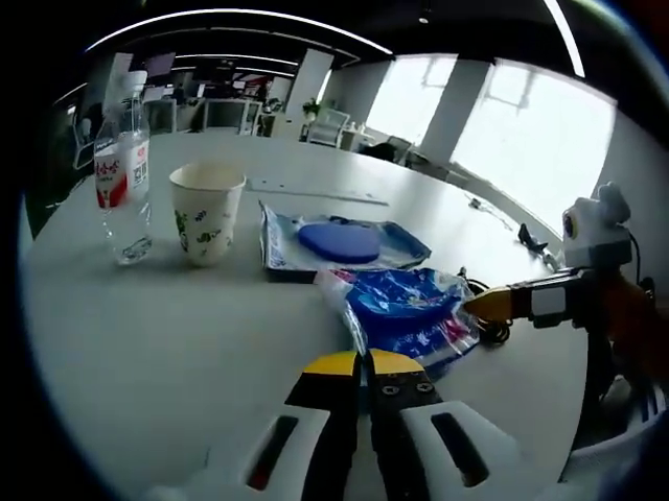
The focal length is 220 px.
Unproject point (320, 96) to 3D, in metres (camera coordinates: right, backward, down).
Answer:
(-0.873, -4.330, -3.948)

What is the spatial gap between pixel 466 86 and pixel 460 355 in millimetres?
3282

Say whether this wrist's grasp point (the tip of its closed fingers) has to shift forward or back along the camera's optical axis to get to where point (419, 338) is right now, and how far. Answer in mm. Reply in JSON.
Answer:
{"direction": "forward", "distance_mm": 26}

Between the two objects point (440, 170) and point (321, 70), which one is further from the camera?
point (321, 70)

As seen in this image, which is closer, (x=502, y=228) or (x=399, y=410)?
(x=399, y=410)

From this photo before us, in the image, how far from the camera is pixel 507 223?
3.454 ft

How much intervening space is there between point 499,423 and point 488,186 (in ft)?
8.038

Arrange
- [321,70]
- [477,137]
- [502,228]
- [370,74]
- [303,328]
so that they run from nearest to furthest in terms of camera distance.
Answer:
1. [303,328]
2. [502,228]
3. [477,137]
4. [370,74]
5. [321,70]

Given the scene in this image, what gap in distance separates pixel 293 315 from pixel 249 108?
2288 mm

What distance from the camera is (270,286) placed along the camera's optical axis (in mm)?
186

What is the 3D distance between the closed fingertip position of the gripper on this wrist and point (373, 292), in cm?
5.4

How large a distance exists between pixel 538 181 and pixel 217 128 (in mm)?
3129

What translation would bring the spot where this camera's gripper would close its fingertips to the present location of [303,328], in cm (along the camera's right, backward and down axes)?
(-3.9, -4.1, 0.5)

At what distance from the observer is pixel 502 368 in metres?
0.188

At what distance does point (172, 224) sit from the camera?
0.640 feet

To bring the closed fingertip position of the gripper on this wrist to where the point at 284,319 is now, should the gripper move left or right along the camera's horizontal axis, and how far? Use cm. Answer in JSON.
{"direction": "left", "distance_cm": 5.4}

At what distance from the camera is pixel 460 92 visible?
2098mm

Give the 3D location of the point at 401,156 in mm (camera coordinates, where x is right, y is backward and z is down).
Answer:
(557, -2459, -1238)

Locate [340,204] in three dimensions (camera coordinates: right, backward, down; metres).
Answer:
(-0.028, -0.389, -0.096)

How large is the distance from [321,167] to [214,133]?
511 millimetres

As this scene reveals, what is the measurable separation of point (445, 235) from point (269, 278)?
0.386 metres

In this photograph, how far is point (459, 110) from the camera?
217.3 cm

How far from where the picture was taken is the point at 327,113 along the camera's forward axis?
2557 millimetres

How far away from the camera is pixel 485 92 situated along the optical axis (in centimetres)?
182.9

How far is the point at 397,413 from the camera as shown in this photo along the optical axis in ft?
0.197

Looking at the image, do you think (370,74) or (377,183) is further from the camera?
(370,74)

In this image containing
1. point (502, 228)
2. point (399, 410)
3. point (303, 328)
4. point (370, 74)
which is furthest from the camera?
point (370, 74)
